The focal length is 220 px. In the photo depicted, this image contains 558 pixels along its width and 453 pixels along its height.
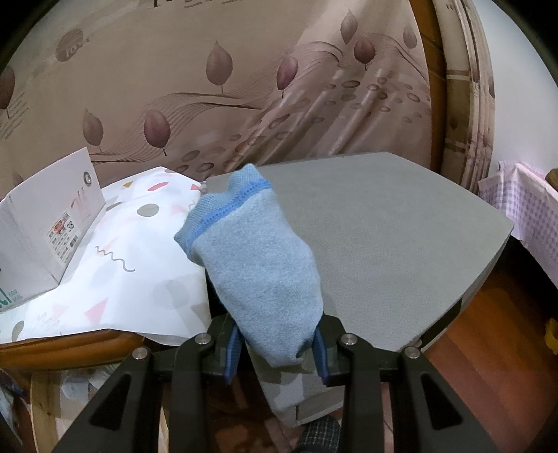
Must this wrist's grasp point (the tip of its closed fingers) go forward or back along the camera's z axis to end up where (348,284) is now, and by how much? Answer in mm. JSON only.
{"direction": "forward", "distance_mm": 34}

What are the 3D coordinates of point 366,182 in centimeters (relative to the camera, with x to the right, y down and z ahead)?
(15.1, -9.6, 32.3)

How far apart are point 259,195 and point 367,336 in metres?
0.114

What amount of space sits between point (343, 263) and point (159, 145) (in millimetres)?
419

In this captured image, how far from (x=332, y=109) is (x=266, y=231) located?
474 millimetres

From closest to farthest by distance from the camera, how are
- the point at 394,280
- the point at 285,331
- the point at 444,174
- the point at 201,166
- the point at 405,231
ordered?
the point at 285,331 → the point at 394,280 → the point at 405,231 → the point at 201,166 → the point at 444,174

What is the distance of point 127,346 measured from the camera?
0.360 ft

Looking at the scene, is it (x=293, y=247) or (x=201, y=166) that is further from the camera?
(x=201, y=166)

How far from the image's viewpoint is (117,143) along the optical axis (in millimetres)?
328

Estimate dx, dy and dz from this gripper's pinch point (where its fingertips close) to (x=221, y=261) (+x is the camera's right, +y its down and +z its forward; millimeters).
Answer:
(-23, -28, -44)

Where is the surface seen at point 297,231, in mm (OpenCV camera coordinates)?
(24, -9, 224)

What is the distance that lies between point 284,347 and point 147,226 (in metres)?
0.204

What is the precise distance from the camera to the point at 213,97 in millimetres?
336

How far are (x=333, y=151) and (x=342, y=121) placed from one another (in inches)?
3.20

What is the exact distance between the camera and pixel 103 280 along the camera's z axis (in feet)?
0.448

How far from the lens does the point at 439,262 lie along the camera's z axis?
0.552ft

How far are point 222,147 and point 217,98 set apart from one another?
4.44 inches

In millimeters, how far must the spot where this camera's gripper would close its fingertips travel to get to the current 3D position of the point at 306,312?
45

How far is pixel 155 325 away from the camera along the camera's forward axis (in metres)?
0.124

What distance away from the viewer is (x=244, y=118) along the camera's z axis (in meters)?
0.390

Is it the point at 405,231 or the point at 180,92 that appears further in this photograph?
the point at 180,92

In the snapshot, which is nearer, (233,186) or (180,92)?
(233,186)

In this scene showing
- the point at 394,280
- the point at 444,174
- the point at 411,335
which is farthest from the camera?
the point at 444,174

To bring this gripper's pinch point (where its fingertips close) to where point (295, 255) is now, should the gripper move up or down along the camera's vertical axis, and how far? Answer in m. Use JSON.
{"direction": "up", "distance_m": 0.030}

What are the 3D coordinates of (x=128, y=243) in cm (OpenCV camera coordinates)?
(-14.6, 0.3, 17.8)

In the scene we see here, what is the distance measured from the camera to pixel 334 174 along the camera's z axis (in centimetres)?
35.5

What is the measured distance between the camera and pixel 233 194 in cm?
9.1
